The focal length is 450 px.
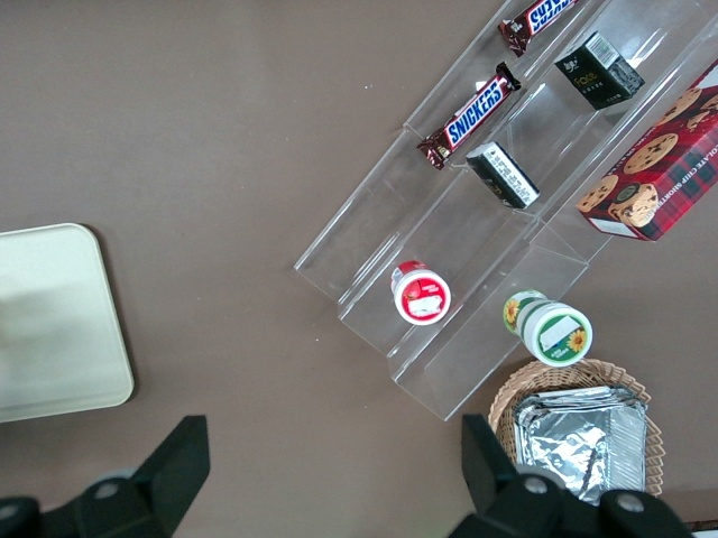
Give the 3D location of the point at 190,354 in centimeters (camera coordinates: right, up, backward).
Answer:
(-24.7, -12.6, -62.8)

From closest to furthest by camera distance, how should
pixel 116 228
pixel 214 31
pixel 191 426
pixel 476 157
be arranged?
1. pixel 191 426
2. pixel 476 157
3. pixel 214 31
4. pixel 116 228

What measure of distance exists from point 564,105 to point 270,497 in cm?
68.4

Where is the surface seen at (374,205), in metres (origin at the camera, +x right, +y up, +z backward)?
(0.011, 0.080, -0.594)

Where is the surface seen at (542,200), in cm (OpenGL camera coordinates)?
(22.3, 8.3, -56.3)

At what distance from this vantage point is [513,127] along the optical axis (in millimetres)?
573

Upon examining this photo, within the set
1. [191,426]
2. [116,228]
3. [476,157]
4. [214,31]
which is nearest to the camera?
[191,426]

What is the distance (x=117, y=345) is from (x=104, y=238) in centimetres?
15.0

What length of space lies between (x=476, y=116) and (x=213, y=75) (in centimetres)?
32.8

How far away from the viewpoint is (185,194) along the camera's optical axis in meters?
0.588

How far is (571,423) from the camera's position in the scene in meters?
0.611

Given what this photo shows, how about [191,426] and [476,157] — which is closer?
[191,426]

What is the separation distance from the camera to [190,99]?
566mm

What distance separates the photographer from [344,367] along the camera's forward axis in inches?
25.02

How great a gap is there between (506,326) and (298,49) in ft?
1.367

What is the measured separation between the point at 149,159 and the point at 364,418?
0.460 m

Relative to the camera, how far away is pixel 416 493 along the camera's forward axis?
2.212ft

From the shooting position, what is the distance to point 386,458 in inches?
26.09

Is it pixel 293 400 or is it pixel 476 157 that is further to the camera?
pixel 293 400

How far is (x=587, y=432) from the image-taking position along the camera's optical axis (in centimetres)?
61.0

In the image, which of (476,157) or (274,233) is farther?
(274,233)

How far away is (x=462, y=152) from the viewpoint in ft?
1.880

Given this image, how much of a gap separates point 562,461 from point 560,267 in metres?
0.297
